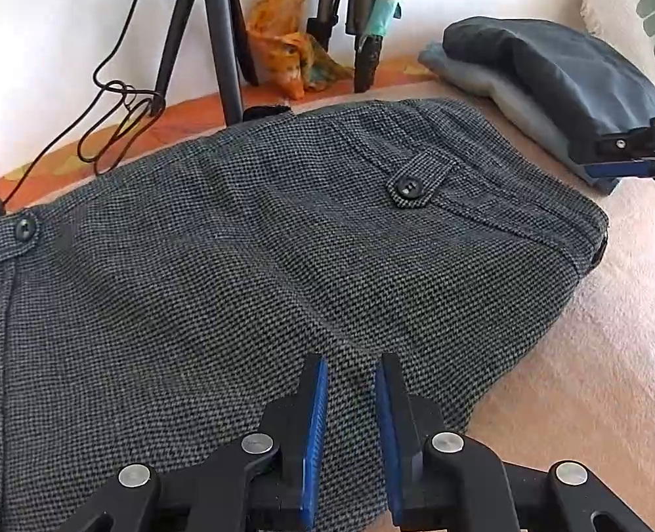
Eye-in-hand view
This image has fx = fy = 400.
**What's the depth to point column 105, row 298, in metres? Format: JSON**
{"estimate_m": 0.191}

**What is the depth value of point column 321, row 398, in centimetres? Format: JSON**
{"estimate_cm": 9.6}

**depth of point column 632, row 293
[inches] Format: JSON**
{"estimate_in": 9.4}

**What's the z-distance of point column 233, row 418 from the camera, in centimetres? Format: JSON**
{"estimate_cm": 15.5}

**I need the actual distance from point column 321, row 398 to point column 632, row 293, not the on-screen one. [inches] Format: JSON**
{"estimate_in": 10.6}

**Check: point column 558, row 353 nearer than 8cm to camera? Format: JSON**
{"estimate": false}

